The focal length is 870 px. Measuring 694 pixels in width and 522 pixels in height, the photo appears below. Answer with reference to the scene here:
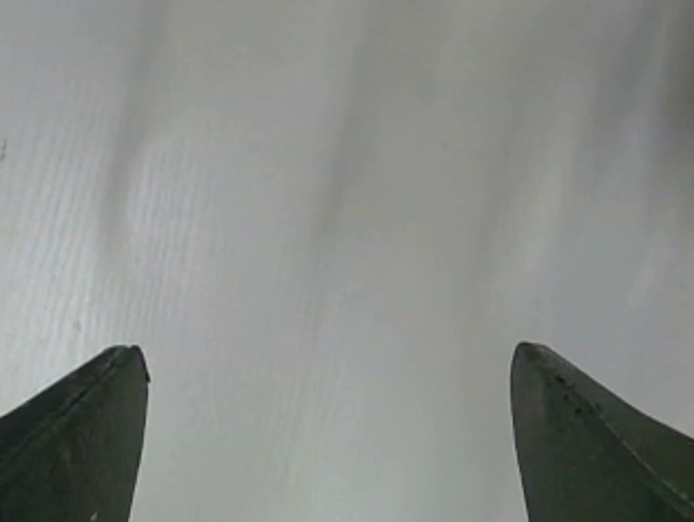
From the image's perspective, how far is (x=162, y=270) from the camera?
1.045 ft

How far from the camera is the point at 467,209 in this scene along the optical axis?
40.1cm

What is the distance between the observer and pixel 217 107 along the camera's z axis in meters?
0.315

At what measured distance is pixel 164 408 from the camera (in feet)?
1.092

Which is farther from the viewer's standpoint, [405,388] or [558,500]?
[405,388]

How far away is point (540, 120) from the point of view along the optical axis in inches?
16.33

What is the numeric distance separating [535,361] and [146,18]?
0.684 feet

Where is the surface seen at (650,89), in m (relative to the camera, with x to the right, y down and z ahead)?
(0.160, -0.090, 0.458)

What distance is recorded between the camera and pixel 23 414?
10.9 cm

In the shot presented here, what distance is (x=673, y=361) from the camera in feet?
1.756

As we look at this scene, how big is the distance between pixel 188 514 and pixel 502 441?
0.594ft

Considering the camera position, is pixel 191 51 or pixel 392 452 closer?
pixel 191 51

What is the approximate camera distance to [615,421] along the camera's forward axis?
0.345 ft

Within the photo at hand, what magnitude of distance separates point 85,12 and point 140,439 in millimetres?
182

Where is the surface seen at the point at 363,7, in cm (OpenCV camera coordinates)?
(0.6, -10.0, 34.1)

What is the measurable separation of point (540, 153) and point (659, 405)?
0.688ft

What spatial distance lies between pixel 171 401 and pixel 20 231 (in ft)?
0.298

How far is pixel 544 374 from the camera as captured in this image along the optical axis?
0.414 ft

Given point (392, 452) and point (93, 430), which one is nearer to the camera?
point (93, 430)

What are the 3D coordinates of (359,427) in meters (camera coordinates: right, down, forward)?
(0.005, 0.076, 0.395)

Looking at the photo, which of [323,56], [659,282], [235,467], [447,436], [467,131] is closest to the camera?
[323,56]

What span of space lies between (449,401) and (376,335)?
64 mm

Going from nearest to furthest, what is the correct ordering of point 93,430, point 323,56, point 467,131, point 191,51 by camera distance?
point 93,430 → point 191,51 → point 323,56 → point 467,131
